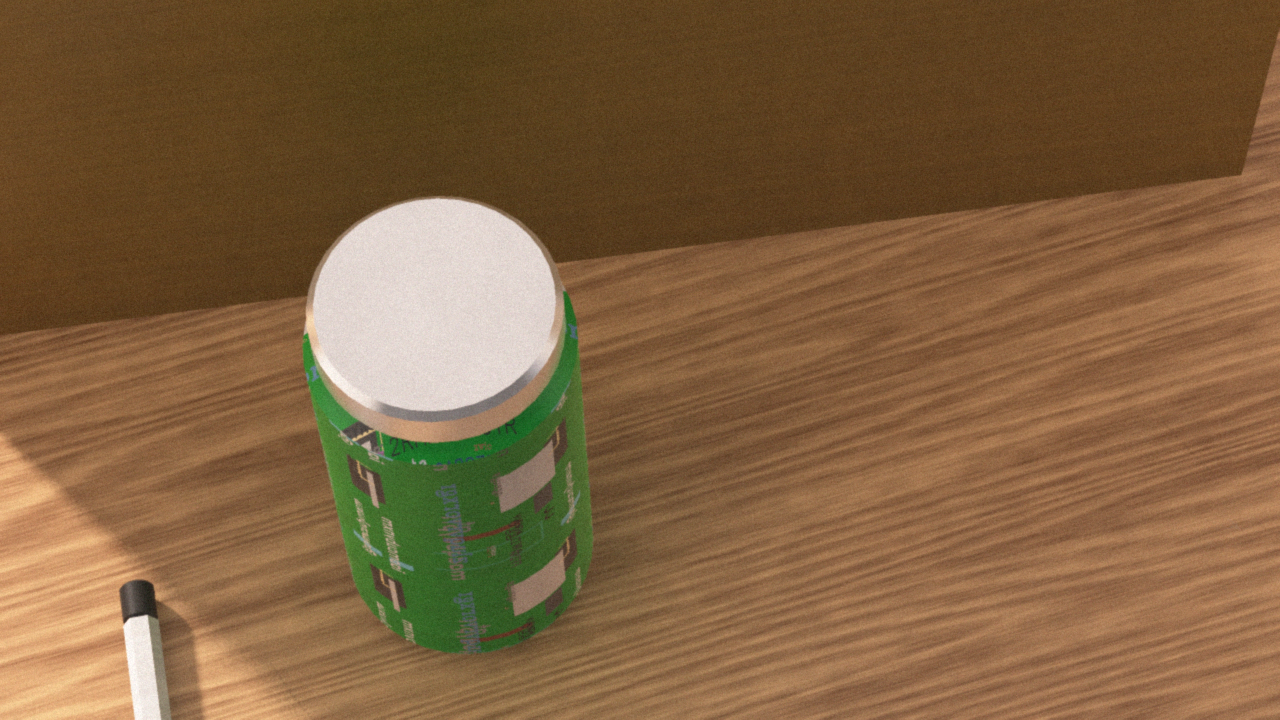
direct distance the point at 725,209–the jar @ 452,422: 19.2 cm
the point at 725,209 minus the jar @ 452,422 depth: 16.9 cm
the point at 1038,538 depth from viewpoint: 97.6 cm
